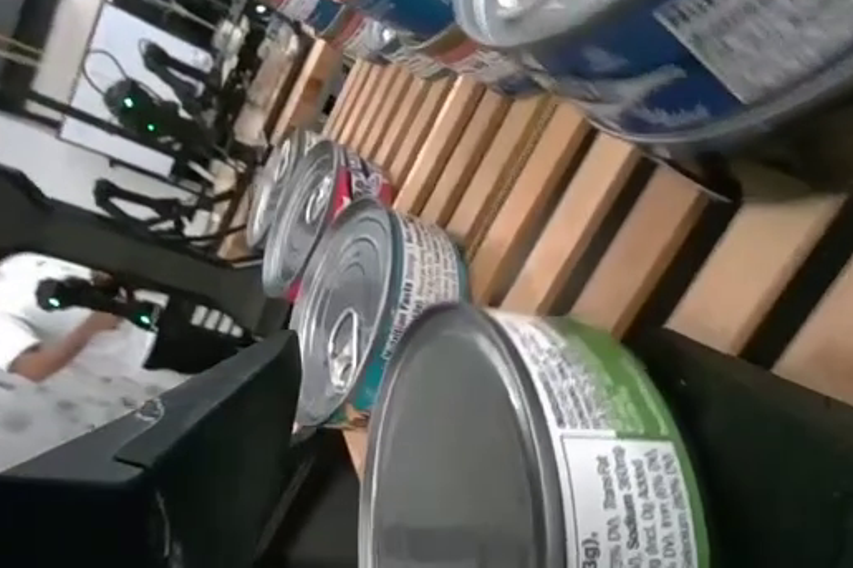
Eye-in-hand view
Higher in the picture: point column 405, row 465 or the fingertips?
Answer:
the fingertips
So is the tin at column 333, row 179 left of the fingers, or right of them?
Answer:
left
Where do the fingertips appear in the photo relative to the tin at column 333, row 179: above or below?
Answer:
below
